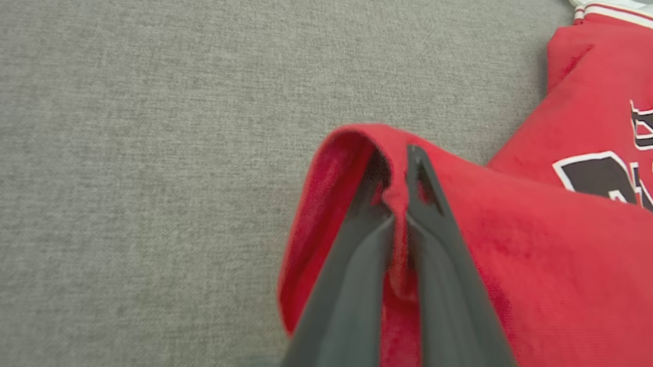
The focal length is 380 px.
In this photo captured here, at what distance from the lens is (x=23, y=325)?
0.388 ft

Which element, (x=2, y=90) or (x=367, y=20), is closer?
(x=2, y=90)

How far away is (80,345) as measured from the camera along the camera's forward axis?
118 mm

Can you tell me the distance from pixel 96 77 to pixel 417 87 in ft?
0.43

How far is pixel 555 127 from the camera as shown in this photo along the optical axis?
154 mm

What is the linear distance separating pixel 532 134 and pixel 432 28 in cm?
8.7

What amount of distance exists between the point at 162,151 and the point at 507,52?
0.18m

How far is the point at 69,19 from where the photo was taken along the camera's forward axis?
0.16 metres

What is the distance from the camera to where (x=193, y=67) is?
0.529 ft

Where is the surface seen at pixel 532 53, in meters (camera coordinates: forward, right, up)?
(0.208, 0.124, 0.078)

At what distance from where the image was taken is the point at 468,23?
21.0 centimetres

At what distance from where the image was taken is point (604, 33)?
203mm

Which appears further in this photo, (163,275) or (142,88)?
(142,88)

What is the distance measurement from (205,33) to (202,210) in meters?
0.08

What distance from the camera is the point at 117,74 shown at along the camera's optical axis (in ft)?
0.51

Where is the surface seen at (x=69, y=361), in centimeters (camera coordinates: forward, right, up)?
(11.6, -6.8, -4.7)

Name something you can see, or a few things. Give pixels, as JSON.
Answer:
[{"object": "red cloth", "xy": [590, 304]}]

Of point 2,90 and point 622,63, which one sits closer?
point 2,90
